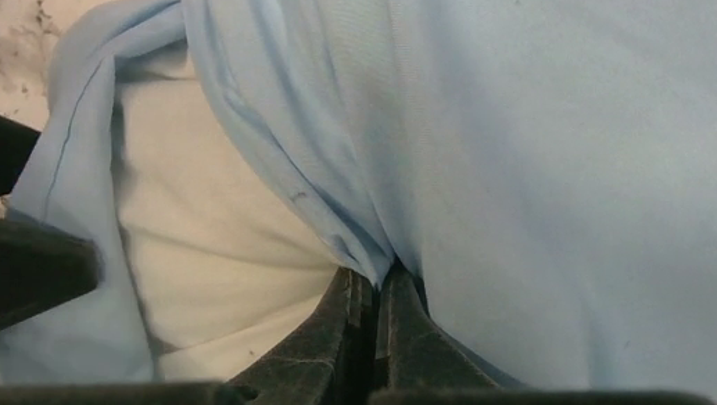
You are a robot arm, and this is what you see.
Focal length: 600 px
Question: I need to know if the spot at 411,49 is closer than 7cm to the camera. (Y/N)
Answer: N

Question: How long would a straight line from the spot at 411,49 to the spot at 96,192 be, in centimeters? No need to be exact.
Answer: About 9cm

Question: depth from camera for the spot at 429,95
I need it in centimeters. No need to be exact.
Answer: About 13cm

